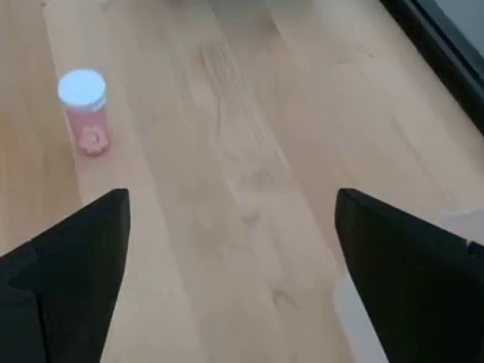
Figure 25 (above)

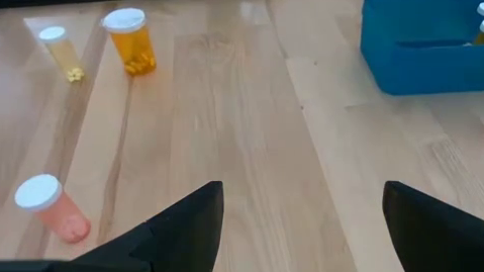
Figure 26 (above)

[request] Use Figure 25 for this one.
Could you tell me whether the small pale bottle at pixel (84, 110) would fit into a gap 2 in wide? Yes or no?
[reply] yes
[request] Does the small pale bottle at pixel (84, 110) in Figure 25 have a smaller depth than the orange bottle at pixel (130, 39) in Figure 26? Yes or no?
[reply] yes
